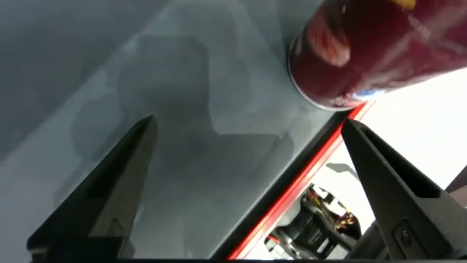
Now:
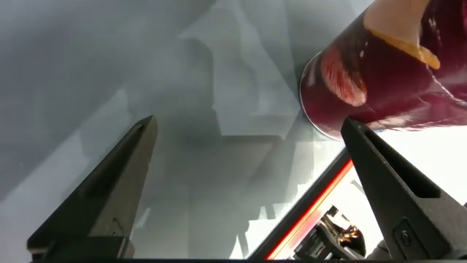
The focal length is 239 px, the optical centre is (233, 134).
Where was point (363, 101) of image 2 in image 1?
[347, 57]
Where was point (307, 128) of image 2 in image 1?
[297, 101]
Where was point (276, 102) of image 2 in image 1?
[264, 73]
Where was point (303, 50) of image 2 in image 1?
[290, 20]
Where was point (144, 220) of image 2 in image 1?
hidden
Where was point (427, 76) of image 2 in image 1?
[407, 17]
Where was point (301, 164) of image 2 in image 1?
[290, 134]
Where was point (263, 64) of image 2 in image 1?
[250, 35]
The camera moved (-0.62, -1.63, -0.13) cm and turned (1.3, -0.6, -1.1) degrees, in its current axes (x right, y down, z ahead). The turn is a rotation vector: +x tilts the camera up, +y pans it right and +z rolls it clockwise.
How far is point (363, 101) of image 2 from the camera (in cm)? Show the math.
Same point in image 1: (347, 57)
Lens distortion: small
Without the rotation = (347, 57) rotated by (-1.3, 0.6, 1.1) degrees = (351, 65)
Parallax in y = 65 - 101 = -36 px
Pixels from centre = 65 - 134 = -69 px
Depth = (focal length · move down - pixels from centre · move ahead) / parallax = (239 · (-1.63) - (-69) · (-0.13)) / (-36) = (-389.57 - 8.97) / (-36) = -398.54 / (-36) = 11.1 cm
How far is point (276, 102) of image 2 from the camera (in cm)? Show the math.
Same point in image 1: (264, 73)
Lens distortion: small
Without the rotation = (264, 73) rotated by (-1.3, 0.6, 1.1) degrees = (267, 79)
Parallax in y = 79 - 102 = -23 px
Pixels from centre = 79 - 134 = -55 px
Depth = (focal length · move down - pixels from centre · move ahead) / parallax = (239 · (-1.63) - (-55) · (-0.13)) / (-23) = (-389.57 - 7.15) / (-23) = -396.72 / (-23) = 17.2 cm
